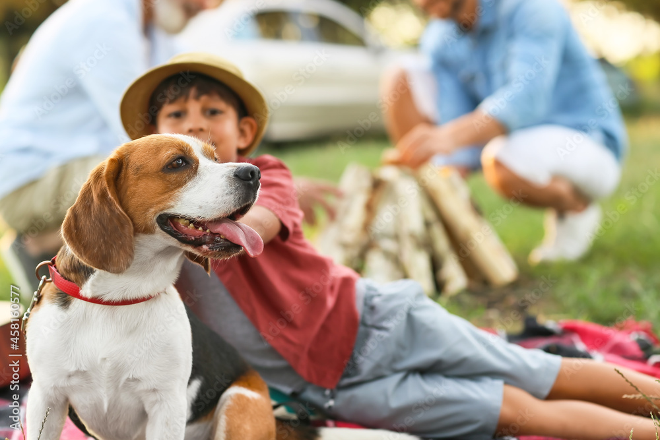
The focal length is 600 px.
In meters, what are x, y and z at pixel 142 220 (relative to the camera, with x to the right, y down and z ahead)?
(-0.52, 0.00, 1.68)

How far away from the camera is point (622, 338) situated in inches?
125

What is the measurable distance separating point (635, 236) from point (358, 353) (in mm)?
3994

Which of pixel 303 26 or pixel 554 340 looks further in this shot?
pixel 303 26

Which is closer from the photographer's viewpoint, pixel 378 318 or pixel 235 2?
pixel 378 318

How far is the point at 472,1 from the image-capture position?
4.59 m

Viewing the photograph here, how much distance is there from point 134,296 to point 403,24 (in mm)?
22353

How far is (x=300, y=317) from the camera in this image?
224cm

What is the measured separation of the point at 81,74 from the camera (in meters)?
3.44

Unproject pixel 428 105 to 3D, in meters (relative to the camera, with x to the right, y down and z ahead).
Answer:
(0.88, -1.02, 5.37)

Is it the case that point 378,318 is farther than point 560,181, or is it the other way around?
point 560,181

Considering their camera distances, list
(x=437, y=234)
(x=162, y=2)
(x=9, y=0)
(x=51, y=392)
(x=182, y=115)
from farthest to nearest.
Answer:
(x=9, y=0) > (x=437, y=234) > (x=162, y=2) > (x=182, y=115) > (x=51, y=392)

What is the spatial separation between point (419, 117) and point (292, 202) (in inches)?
133

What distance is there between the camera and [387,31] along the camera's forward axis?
70.9ft

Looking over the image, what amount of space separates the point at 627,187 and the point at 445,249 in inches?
156

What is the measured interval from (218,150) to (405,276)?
7.68ft

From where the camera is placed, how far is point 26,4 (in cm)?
1653

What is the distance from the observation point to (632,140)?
37.2 feet

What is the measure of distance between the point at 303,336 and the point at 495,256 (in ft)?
8.48

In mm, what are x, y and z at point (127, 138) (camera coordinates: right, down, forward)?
(-1121, -452, 3322)

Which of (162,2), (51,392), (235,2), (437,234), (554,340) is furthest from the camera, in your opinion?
(235,2)

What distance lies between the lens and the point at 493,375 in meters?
2.40

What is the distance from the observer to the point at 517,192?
469 cm
